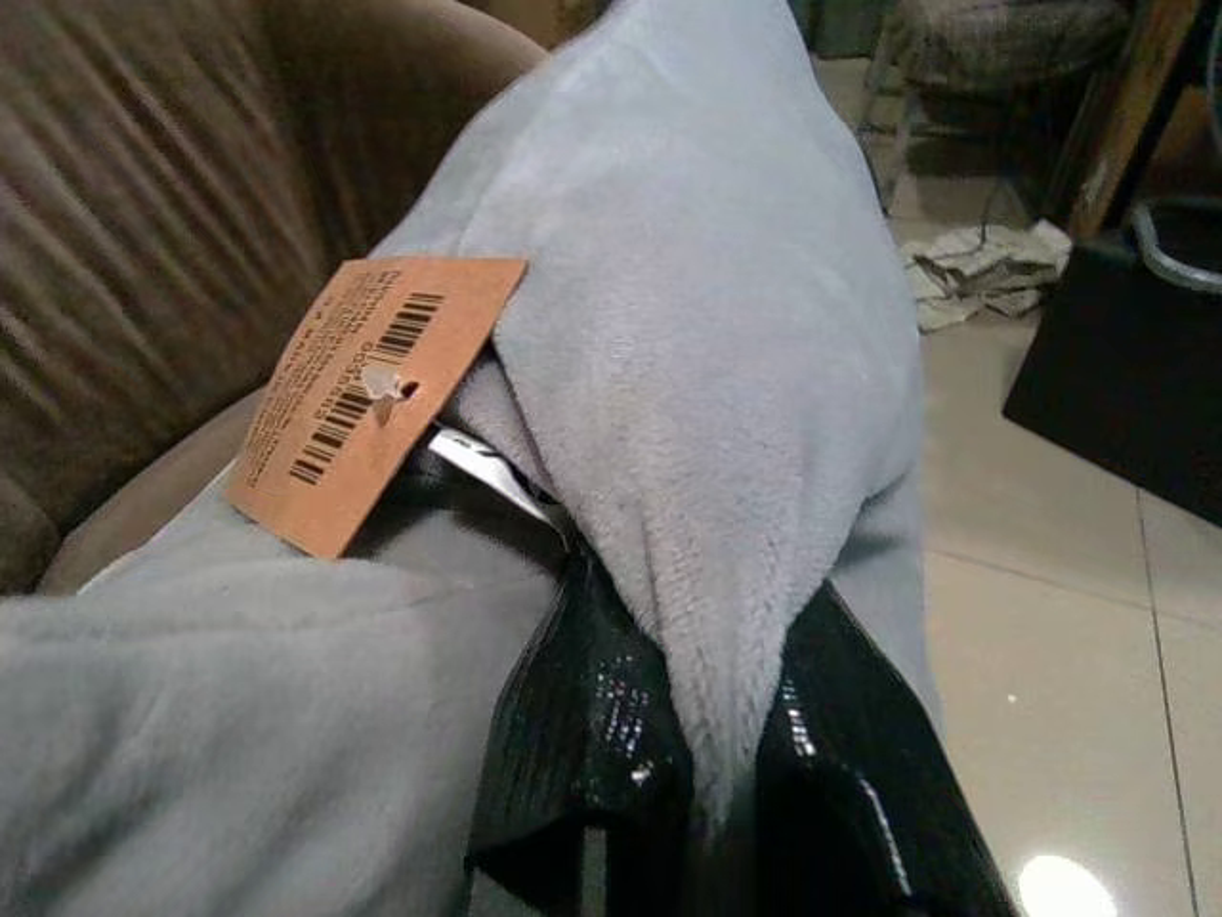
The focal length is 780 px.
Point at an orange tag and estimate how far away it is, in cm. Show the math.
Pixel: (392, 333)
Edge pixels: (267, 526), (441, 258)
Apparent span = sqrt((441 - 267)^2 + (526 - 258)^2) = 320 px
Actual span: about 4.8 cm
Distance from the camera = focal length * actual span / apparent span = 780 * 4.8 / 320 = 11.7 cm
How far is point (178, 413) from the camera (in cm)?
68.4
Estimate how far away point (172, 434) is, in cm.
68.5
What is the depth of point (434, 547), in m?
0.102
